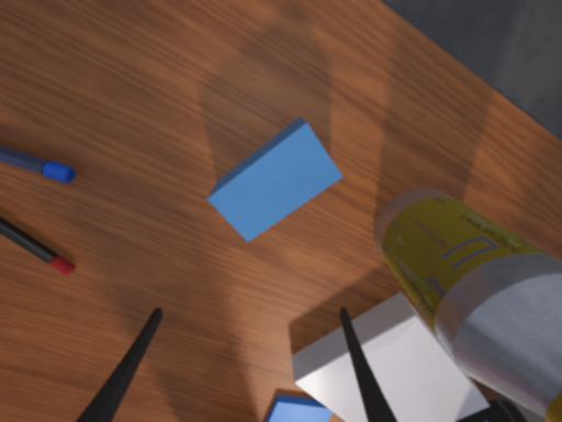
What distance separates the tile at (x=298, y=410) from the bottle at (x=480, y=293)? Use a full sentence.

Going straight from the tile at (x=298, y=410) to the bottle at (x=480, y=293) covers 21.6 centimetres.

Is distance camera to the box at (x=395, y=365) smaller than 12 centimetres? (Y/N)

N

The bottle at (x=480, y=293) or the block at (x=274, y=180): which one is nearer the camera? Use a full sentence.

When the bottle at (x=480, y=293) and the block at (x=274, y=180) are compared by distance to the camera, the closer is the bottle.

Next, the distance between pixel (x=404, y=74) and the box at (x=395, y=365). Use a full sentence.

A string stretched from pixel (x=404, y=74) to the box at (x=395, y=365) would measure 19.1 centimetres.

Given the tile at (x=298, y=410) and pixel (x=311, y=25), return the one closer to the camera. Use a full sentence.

Between the tile at (x=298, y=410) and pixel (x=311, y=25), the one closer to the camera is pixel (x=311, y=25).

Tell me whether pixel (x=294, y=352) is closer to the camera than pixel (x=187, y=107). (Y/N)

N

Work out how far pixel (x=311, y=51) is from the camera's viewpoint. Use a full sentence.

Along the camera's viewing axis, pixel (x=311, y=51) is 12.6 centimetres out.

